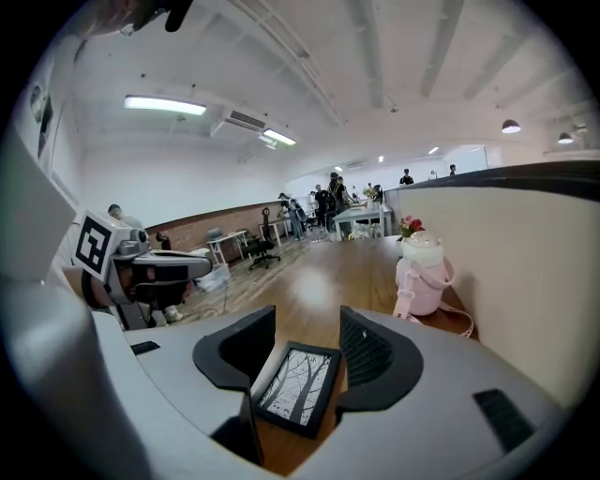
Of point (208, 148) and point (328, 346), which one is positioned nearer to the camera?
point (328, 346)

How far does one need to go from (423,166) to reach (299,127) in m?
4.146

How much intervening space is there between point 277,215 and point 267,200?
2.117 ft

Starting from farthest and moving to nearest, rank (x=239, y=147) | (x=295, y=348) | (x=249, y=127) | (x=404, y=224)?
(x=239, y=147)
(x=249, y=127)
(x=404, y=224)
(x=295, y=348)

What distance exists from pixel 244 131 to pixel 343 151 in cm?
305.6

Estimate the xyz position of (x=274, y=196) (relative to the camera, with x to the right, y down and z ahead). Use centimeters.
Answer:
(-120.1, -149.5, 495.5)

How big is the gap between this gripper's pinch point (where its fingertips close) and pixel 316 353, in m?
0.192

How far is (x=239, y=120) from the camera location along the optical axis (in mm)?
2048

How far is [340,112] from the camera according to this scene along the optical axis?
10.327ft

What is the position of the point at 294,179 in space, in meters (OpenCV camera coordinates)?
(-0.478, -2.242, 5.219)

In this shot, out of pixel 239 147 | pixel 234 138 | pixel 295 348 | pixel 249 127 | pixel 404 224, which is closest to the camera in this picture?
pixel 295 348

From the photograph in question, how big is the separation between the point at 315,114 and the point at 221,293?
476.0cm

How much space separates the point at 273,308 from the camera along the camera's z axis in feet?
0.329

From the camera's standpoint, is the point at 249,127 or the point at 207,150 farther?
the point at 207,150

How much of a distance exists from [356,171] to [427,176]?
2.438m

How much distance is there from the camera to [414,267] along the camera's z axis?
8.44 inches

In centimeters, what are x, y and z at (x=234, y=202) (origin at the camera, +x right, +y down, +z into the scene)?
(-202.1, -98.9, 362.7)

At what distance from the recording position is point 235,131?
98.58 inches

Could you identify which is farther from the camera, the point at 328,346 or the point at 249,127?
the point at 249,127

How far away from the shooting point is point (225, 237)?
300.4cm

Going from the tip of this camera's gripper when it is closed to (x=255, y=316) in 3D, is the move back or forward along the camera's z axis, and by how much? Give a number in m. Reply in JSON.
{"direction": "back", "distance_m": 0.019}

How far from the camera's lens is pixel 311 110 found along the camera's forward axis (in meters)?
2.963

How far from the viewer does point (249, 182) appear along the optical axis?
160.61 inches

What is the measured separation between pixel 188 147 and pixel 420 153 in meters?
6.305

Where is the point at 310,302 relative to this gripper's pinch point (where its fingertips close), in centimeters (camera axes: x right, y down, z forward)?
(1.7, 13.4, 27.8)

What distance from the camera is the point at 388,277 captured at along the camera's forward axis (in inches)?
15.79

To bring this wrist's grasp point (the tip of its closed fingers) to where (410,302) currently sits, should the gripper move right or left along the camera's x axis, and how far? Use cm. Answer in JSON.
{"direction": "right", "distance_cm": 19.1}
